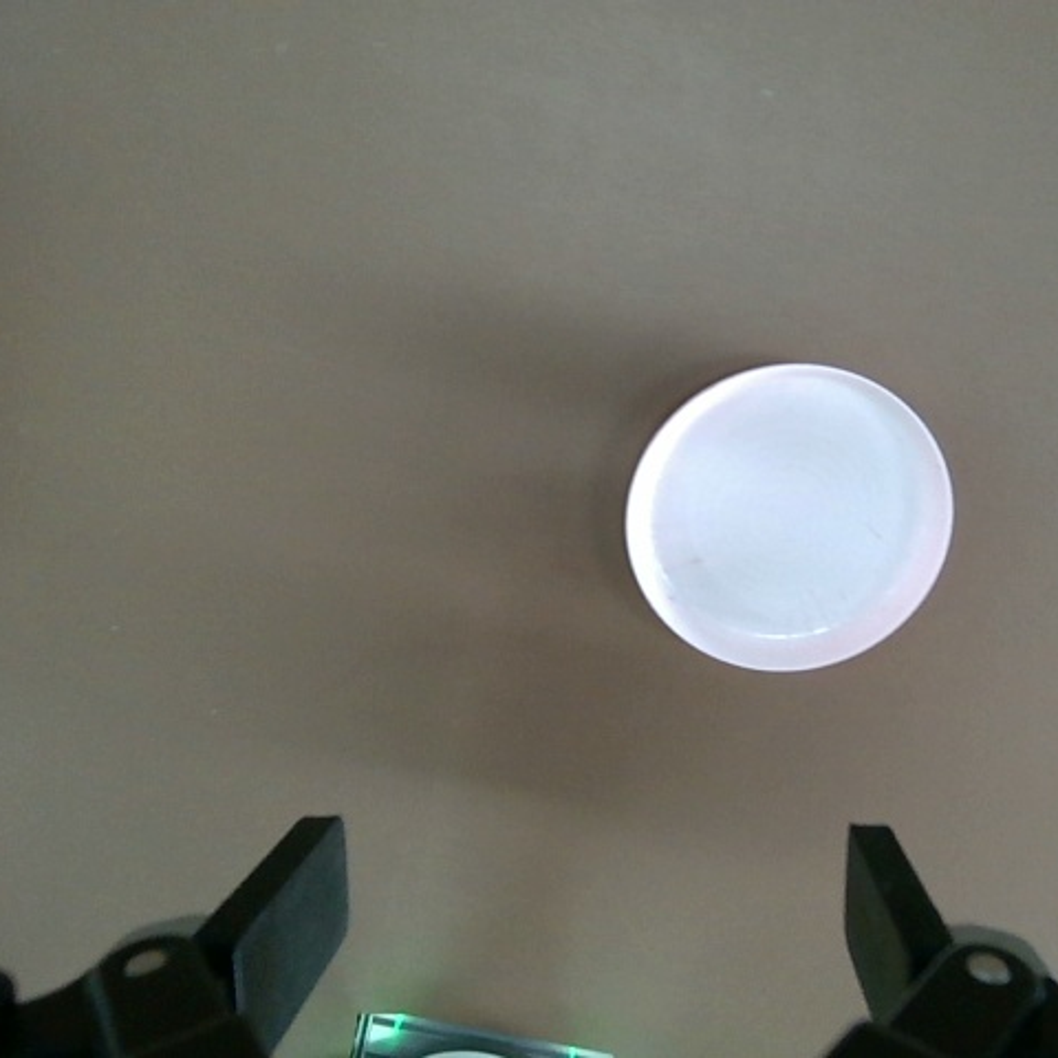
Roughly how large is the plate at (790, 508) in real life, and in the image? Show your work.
Physical span ≈ 18.6 cm
Edge pixels: (627, 517), (951, 517)
Span in pixels = 951 − 627 = 324 px
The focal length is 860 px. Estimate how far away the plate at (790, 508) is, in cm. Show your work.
Distance = focal length × physical span ÷ span in pixels = 860 × 18.6 ÷ 324 = 49.4 cm
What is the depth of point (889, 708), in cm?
54.8
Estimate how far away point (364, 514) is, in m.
0.501
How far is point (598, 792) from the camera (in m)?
0.568
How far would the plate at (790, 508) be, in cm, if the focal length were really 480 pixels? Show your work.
Distance = focal length × physical span ÷ span in pixels = 480 × 18.6 ÷ 324 = 27.6 cm
